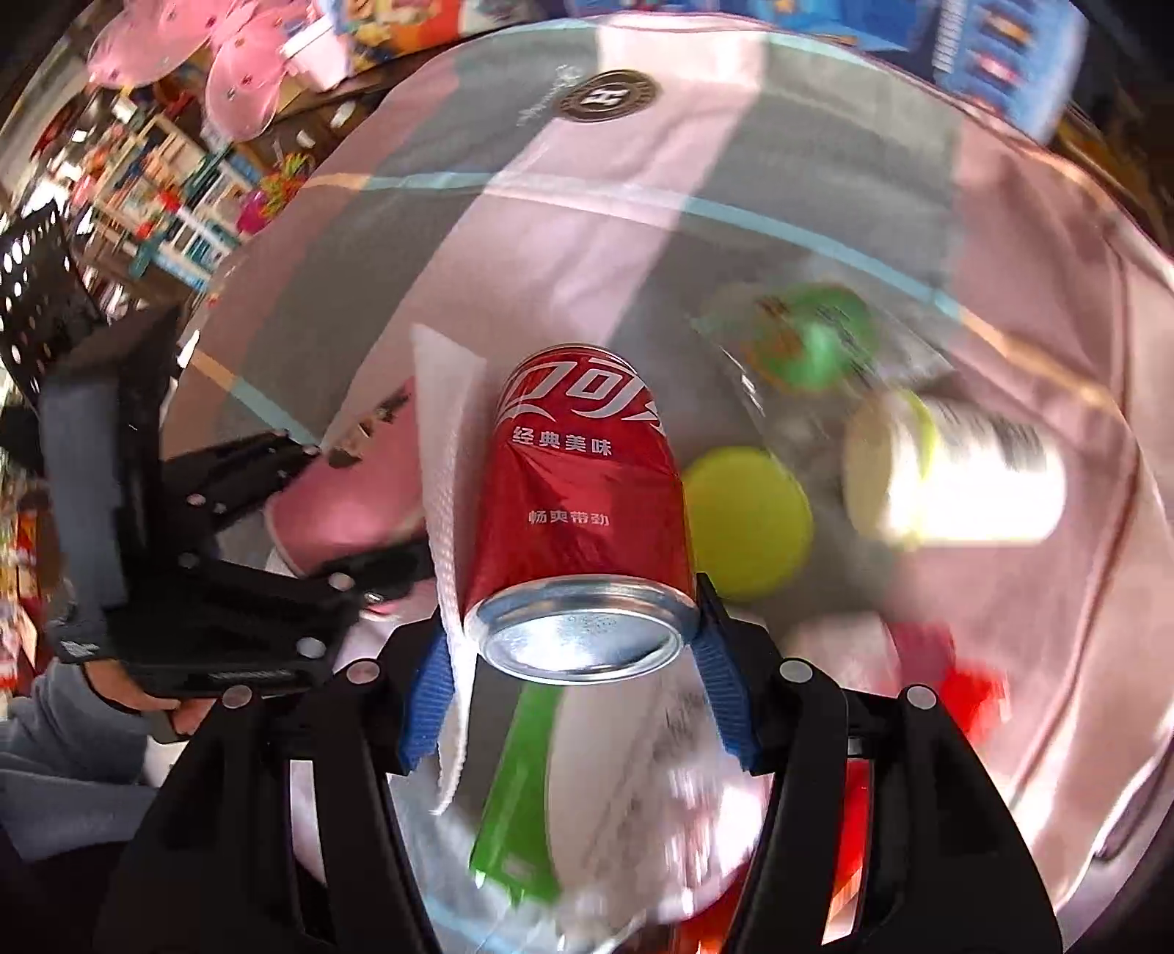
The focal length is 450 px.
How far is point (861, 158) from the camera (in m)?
0.190
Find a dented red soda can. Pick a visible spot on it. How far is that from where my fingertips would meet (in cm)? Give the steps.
Where the fingertips would meet: at (584, 597), depth ≈ 12.9 cm
Dented red soda can: at (580, 588), depth ≈ 8.8 cm
Ahead = object depth − fingertip depth = 8.8 − 12.9 = -4.1 cm
Right of the fingertips ≈ -0.1 cm
Down from the fingertips ≈ -1.3 cm
Straight-line distance = √(ahead² + right² + down²) = √((-4.1)² + (-0.1)² + (-1.3)²) = 4.3 cm
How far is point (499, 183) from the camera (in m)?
0.253
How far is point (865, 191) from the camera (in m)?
0.186
